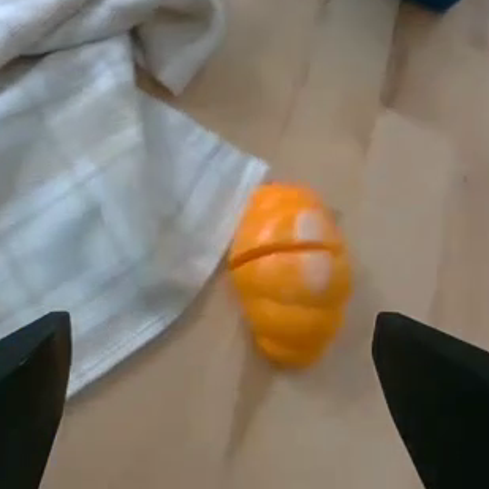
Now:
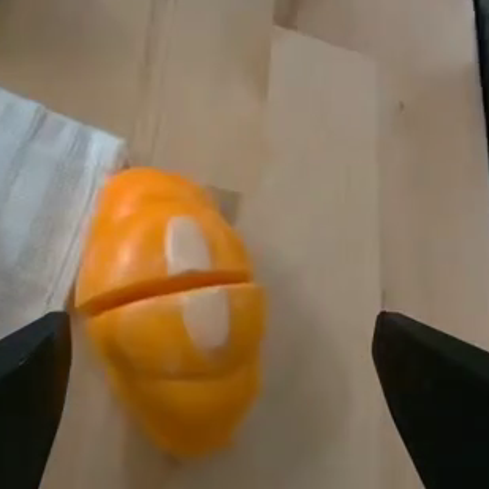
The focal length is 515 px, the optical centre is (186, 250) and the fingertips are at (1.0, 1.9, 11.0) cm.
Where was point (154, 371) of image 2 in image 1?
[276, 298]
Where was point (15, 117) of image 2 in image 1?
[203, 143]
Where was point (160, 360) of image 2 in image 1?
[281, 292]
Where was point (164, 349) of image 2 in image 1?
[285, 285]
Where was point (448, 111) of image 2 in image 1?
out of view
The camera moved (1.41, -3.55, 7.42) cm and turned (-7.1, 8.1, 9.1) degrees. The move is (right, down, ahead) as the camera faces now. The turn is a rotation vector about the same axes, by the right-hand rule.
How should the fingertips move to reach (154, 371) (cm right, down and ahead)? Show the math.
Same point in image 1: (276, 298)
Lens distortion: small
Without the rotation = (276, 298) rotated by (7.1, -8.1, -9.1) degrees = (204, 225)
Disparity in y = 225 - 371 = -146 px
Pixels from centre = 225 - 250 = -25 px
Depth = (focal length · move down - pixels from centre · move ahead) / disparity = (515 · (-3.55) - (-25) · 7.42) / (-146) = (-1828.25 - (-185.5)) / (-146) = -1642.75 / (-146) = 11.3 cm
Right of the camera = (x - centre x) · depth / focal length = (154 - 186) · 11.3 / 515 = -0.7 cm
Down from the camera = (y - centre y) · depth / focal length = (371 - 250) · 11.3 / 515 = 2.7 cm
From the fingertips = (right, down, depth) - fingertips = (-0.7, 2.7, 11.3) - (1.0, 1.9, 11.0) = (-1.7, 0.8, 0.3) cm
Would the fingertips close on that exact spot? yes
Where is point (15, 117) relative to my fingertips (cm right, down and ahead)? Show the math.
Same point in image 1: (203, 143)
Lens distortion: small
Without the rotation = (203, 143) rotated by (7.1, -8.1, -9.1) degrees = (106, 78)
Disparity in x = 106 - 15 = 91 px
Pixels from centre = 106 - 186 = -80 px
Depth = (focal length · move right - pixels from centre · move ahead) / disparity = (515 · 1.41 - (-80) · 7.42) / 91 = (726.15 - (-593.6)) / 91 = 1319.75 / 91 = 14.5 cm
Right of the camera = (x - centre x) · depth / focal length = (15 - 186) · 14.5 / 515 = -4.8 cm
Down from the camera = (y - centre y) · depth / focal length = (117 - 250) · 14.5 / 515 = -3.7 cm
From the fingertips = (right, down, depth) - fingertips = (-4.8, -3.7, 14.5) - (1.0, 1.9, 11.0) = (-5.8, -5.6, 3.5) cm
Would the fingertips close on that exact spot? no
